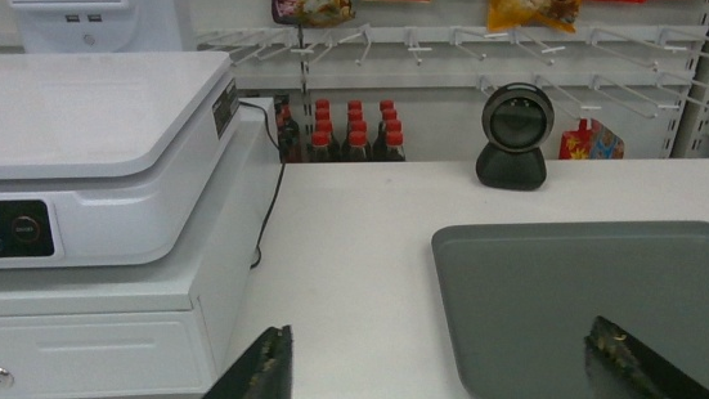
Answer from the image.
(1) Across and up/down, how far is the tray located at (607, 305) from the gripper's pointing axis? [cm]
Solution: Right by 20.0 cm, then down by 24.2 cm.
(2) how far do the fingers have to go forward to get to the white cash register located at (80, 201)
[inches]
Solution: 7.8 in.
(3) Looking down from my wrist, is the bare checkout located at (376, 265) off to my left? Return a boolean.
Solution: True
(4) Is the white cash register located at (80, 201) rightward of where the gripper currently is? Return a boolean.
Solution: False
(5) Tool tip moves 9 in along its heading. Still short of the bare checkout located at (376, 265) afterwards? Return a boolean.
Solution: True
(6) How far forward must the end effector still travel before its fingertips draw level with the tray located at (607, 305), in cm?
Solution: 30.4 cm.
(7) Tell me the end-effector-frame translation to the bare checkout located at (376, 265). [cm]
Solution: Left by 1.8 cm, then down by 24.4 cm, then forward by 37.4 cm.
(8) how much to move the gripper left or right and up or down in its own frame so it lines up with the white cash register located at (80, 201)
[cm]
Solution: Left by 18.9 cm, then down by 7.4 cm.
